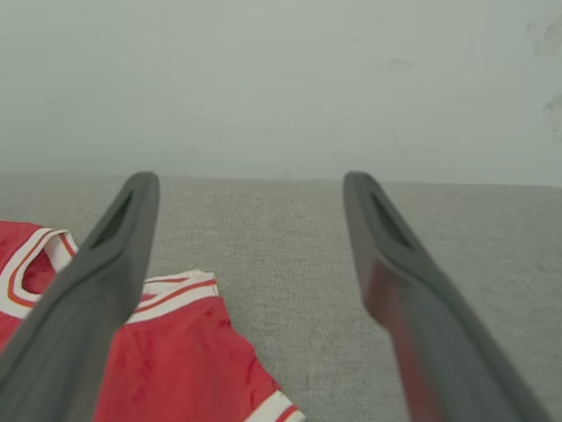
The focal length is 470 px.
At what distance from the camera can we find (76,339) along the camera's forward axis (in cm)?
7.3

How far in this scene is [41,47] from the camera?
1.889 feet

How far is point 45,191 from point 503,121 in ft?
1.827

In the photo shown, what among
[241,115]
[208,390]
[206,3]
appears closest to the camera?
[208,390]

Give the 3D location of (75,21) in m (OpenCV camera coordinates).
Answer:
(-0.267, -0.245, 0.557)

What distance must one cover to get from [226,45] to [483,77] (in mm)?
326

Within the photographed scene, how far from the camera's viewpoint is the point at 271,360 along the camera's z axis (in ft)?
0.859

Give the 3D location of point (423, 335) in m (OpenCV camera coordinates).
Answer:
(0.021, 0.018, 0.073)

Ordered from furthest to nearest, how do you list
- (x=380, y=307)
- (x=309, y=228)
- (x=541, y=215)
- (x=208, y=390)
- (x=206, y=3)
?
(x=206, y=3) > (x=541, y=215) > (x=309, y=228) > (x=208, y=390) > (x=380, y=307)

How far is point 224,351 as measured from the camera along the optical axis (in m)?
0.237

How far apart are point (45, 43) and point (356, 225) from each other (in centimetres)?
62.1

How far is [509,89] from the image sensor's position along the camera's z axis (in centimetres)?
58.9

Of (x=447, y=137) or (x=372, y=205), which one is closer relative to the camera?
(x=372, y=205)

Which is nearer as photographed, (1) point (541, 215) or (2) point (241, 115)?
(1) point (541, 215)

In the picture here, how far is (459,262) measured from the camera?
34.1 cm

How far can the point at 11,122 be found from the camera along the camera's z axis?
2.079 feet

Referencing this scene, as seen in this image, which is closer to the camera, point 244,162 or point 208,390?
point 208,390

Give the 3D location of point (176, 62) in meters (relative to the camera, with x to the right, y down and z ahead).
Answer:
(-0.137, -0.195, 0.582)

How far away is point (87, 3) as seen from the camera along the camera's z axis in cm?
54.4

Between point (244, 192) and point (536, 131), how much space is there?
0.420 meters

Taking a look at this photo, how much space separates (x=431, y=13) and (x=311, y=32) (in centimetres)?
14.4

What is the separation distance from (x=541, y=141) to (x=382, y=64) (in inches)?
9.42

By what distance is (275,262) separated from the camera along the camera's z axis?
1.094 feet
